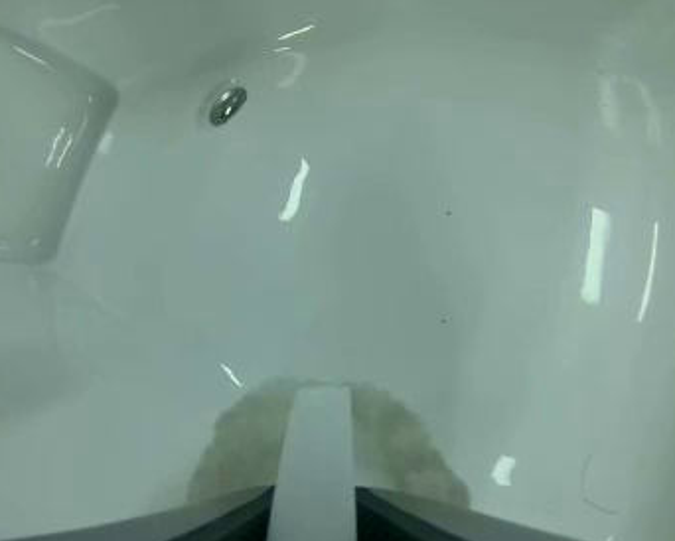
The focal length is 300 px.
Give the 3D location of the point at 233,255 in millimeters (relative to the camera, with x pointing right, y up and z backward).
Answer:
(-116, 19, -331)

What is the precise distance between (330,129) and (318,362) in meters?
0.25

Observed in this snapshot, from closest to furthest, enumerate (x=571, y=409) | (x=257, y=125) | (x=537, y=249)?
(x=571, y=409) → (x=537, y=249) → (x=257, y=125)

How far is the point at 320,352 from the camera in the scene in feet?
0.85

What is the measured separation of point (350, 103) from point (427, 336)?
269 mm

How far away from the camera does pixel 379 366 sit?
0.23 meters

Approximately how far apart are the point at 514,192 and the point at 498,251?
0.179 feet

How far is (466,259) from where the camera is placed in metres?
0.23

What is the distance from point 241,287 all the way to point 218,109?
0.999ft

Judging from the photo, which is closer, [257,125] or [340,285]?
[340,285]

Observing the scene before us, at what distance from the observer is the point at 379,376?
23.2 cm

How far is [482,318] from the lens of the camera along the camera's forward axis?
8.53 inches

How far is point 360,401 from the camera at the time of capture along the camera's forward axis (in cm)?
22.9

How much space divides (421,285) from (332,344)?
0.09 m

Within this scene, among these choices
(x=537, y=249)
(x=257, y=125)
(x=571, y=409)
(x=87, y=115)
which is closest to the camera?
(x=571, y=409)

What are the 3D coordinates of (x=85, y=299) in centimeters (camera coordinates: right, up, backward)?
(-46.4, -3.1, -45.4)

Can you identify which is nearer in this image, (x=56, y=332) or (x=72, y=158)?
(x=56, y=332)

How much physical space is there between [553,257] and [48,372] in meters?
0.74

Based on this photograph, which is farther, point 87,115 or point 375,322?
point 87,115

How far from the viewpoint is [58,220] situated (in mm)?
583

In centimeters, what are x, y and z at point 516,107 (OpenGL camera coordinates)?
(16.5, 15.9, -25.5)

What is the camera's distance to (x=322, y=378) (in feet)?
0.82

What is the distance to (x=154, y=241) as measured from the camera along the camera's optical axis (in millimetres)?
403
